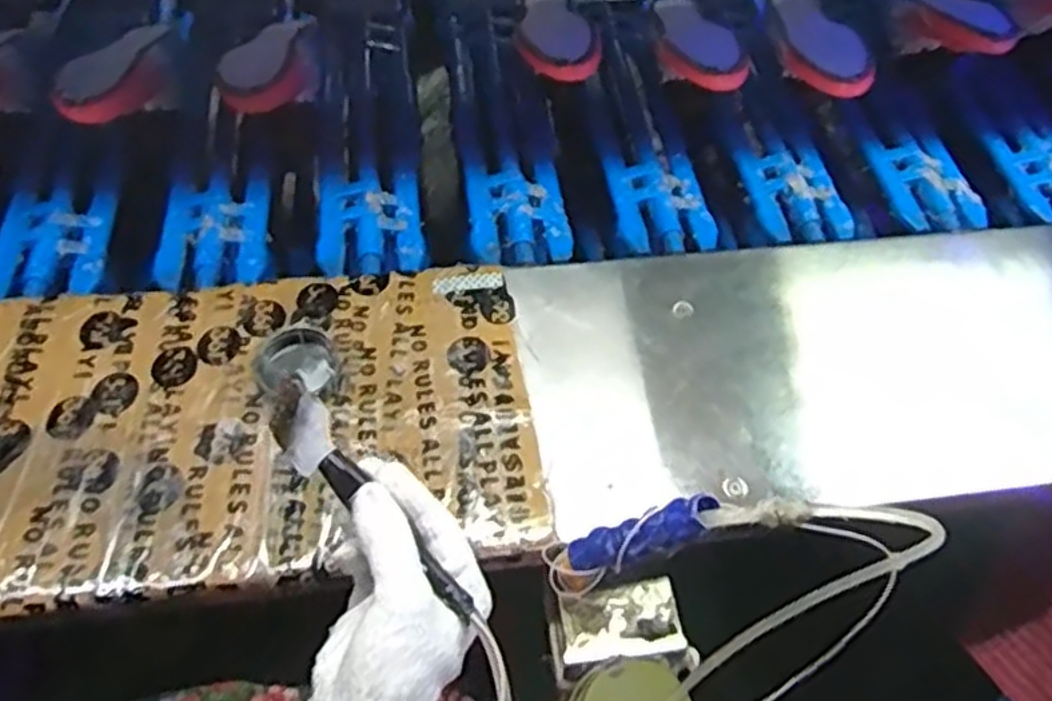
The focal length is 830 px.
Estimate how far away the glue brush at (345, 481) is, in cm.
45.5
